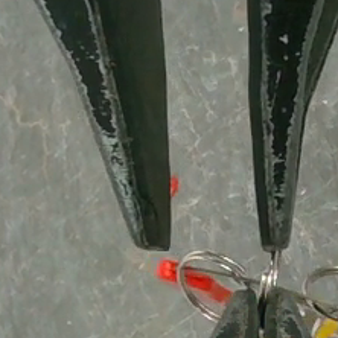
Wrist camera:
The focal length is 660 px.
Question: Which is at a greater distance from the camera, the point at 334,195 or the point at 271,310?
Answer: the point at 334,195

Question: The point at 323,121 closer than 120 cm to the lens?
Answer: yes

Question: does the point at 211,172 exceed 140 cm in distance from the camera
Answer: no

Question: For this photo, is the point at 221,69 or the point at 267,168 closer to the camera?
Answer: the point at 267,168

